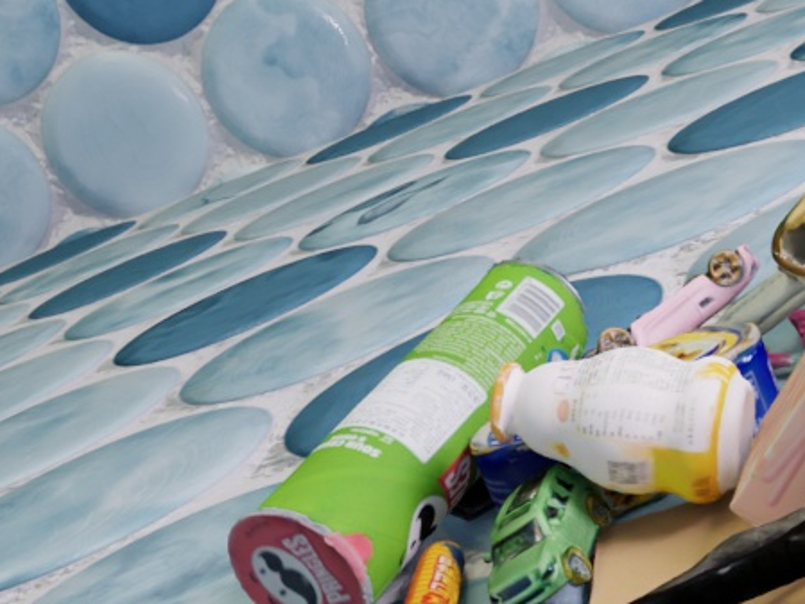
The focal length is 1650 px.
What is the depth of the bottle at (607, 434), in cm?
69.8
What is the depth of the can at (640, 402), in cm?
77.1
